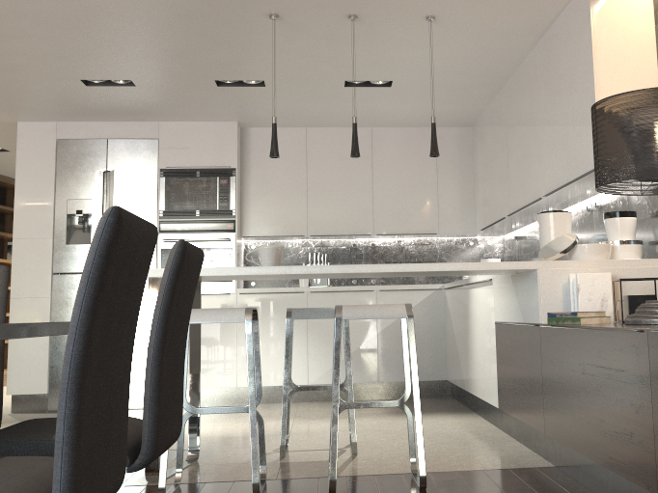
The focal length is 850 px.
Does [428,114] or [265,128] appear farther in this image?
[265,128]

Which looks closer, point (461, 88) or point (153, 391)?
point (153, 391)

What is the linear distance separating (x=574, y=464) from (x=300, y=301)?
4.08m

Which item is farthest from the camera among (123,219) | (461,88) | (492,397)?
(461,88)

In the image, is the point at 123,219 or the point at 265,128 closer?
the point at 123,219

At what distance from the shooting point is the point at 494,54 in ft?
18.6

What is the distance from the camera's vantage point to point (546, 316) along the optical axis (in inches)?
165

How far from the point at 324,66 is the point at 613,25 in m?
2.27

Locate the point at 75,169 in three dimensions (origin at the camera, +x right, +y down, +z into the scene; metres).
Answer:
(-2.21, -0.69, 7.69)

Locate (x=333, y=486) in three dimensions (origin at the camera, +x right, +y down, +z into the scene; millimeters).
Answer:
(23, 1012, 3683)

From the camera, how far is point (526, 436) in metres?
4.72

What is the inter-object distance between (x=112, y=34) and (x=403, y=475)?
3.17 meters

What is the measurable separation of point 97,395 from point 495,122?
573 cm

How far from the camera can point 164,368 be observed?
2225mm

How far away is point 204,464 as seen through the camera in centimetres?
460

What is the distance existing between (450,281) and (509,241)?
71 centimetres

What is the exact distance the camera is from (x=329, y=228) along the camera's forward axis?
7.91 m

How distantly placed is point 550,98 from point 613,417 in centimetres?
258

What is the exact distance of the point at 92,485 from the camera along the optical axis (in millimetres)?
1563

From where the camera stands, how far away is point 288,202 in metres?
7.93

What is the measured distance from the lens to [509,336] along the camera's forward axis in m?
4.90

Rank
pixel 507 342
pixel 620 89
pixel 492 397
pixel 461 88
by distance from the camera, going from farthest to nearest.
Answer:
pixel 461 88
pixel 492 397
pixel 507 342
pixel 620 89

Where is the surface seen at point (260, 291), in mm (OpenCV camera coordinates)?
(-590, 393, 7612)
